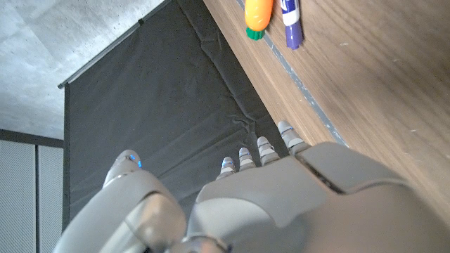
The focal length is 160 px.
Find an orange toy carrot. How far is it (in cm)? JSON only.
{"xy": [258, 20], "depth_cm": 21.5}
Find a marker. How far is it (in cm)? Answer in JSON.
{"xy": [291, 20], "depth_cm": 17.4}
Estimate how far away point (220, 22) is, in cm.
56.9
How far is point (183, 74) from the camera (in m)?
0.646
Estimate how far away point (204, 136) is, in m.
0.535
